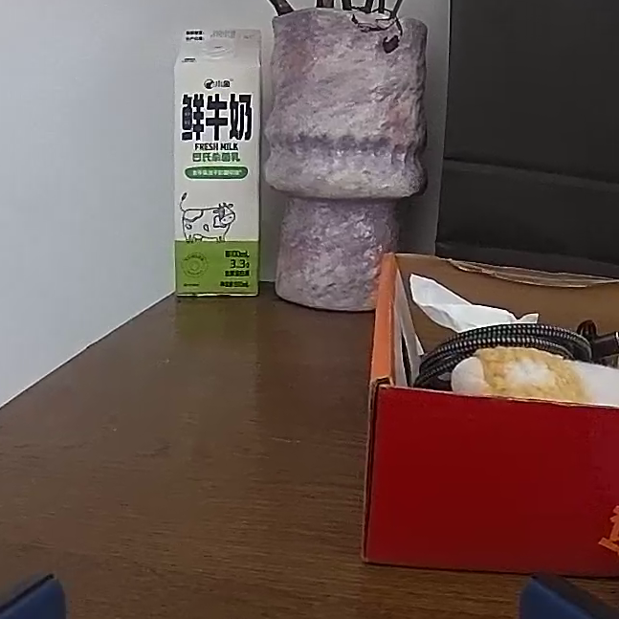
Does dragging the cardboard box near (x=472, y=480) leftward take it away from the middle of the image?
=> no
In a selfie-style mirrored version of this photo, is the milk carton near (x=216, y=139) on the right side?
=> yes
